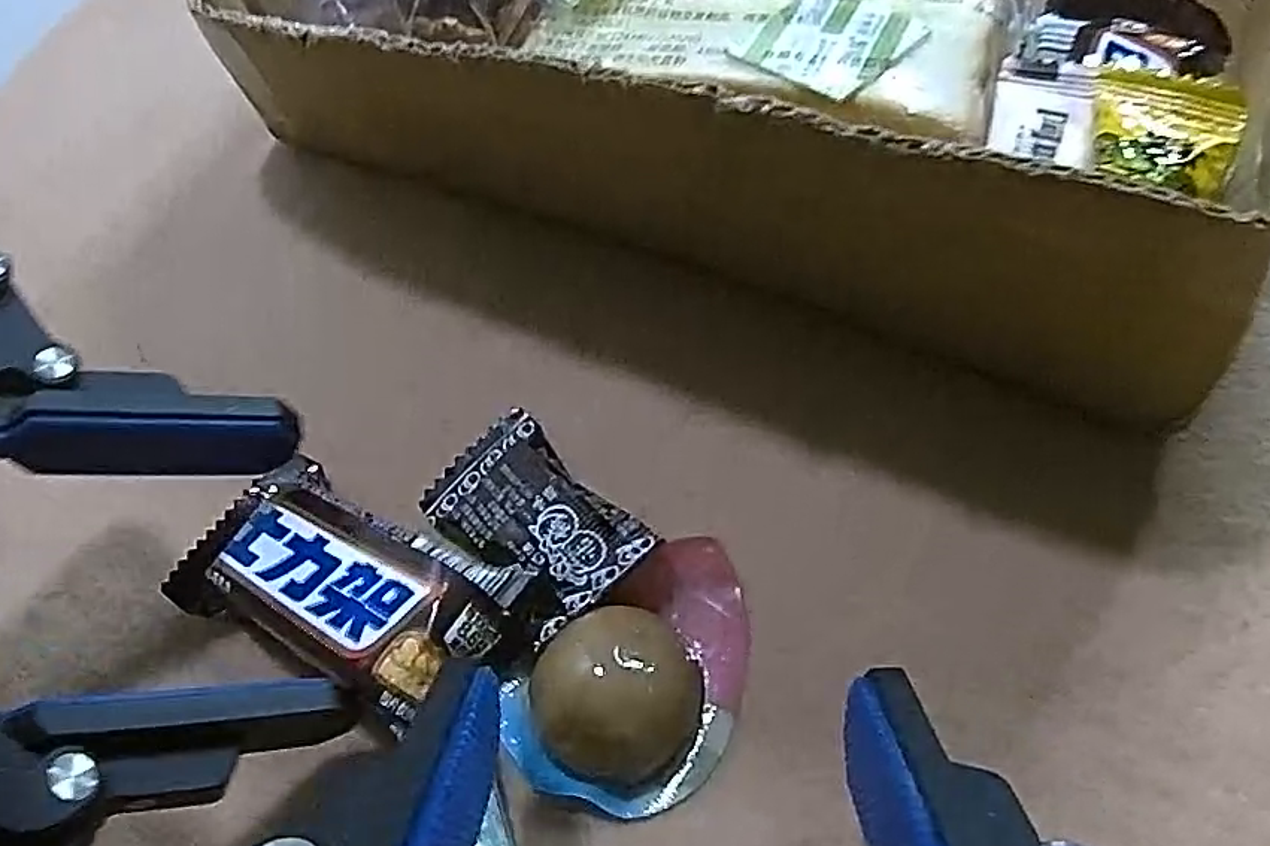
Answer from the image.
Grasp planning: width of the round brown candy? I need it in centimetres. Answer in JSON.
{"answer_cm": 2.7}
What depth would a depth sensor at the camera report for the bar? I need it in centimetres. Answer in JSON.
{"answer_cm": 14.5}
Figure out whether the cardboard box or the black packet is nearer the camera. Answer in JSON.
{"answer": "cardboard box"}
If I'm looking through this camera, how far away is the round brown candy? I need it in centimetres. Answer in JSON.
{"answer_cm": 13.6}
